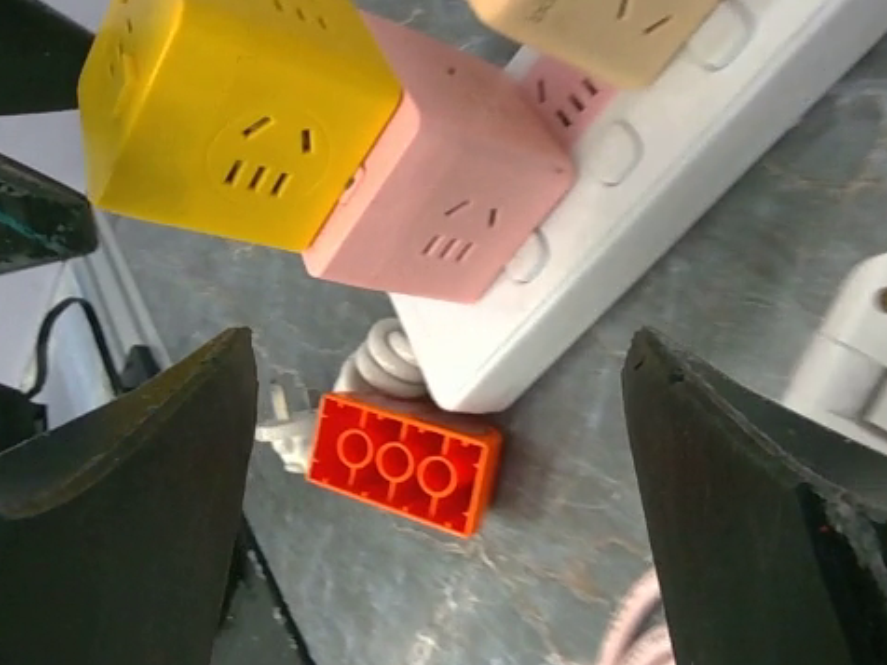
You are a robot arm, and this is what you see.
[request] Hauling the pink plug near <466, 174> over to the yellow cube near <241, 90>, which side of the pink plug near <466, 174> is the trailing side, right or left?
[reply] right
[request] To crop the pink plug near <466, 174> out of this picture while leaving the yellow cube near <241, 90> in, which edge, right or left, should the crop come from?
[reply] right
